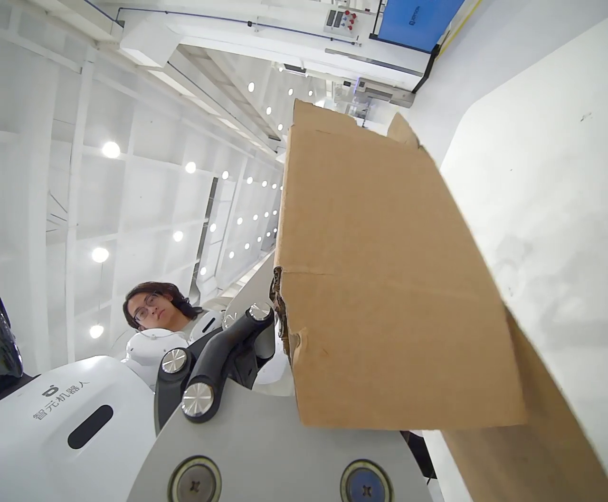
pixel 451,11 camera distance: 2.0 metres
Distance (pixel 72,83, pixel 451,11): 4.3 metres
Euclidean pixel 90,12–pixel 166,167: 2.1 metres
depth order pixel 72,83 vs pixel 172,263 - farther: pixel 172,263
